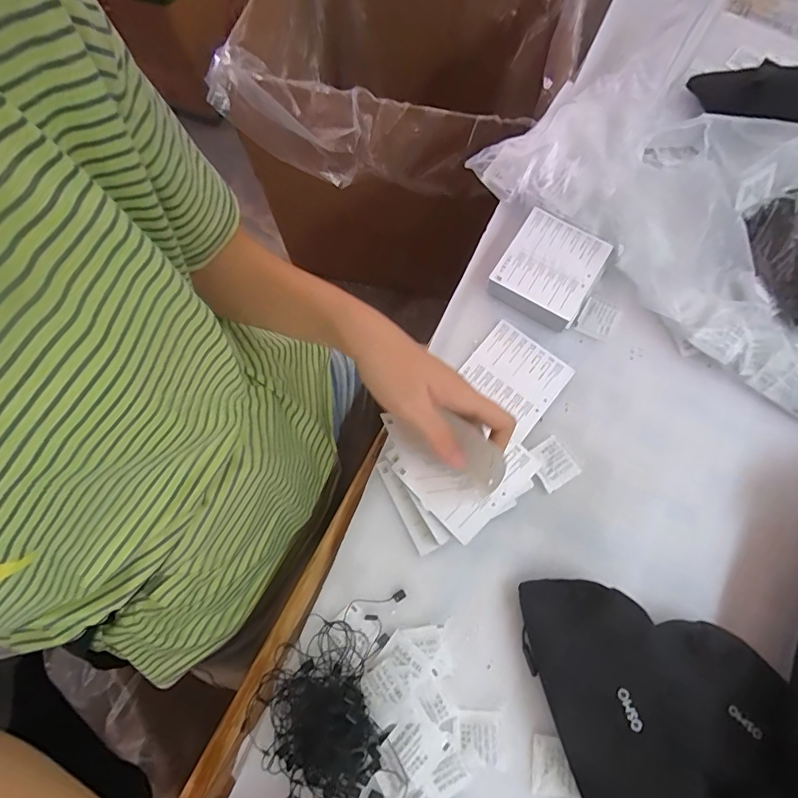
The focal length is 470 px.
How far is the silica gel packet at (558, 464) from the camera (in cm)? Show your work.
Opposite edges: (539, 443), (566, 483)
True span ≈ 4.5 cm
Span in the image = √((566 - 539)² + (483 - 443)²) = 48 px
Distance = focal length · true span / span in the image = 470 · 4.5 / 48 = 44.1 cm
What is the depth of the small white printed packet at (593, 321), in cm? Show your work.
Opposite edges: (606, 302), (589, 337)
True span ≈ 4.0 cm
Span in the image = √((606 - 589)² + (337 - 302)²) = 39 px
Distance = focal length · true span / span in the image = 470 · 4.0 / 39 = 48.2 cm
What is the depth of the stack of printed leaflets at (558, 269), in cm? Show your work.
Opposite edges: (573, 225), (522, 313)
True span ≈ 10.5 cm
Span in the image = √((573 - 522)² + (313 - 225)²) = 102 px
Distance = focal length · true span / span in the image = 470 · 10.5 / 102 = 48.4 cm
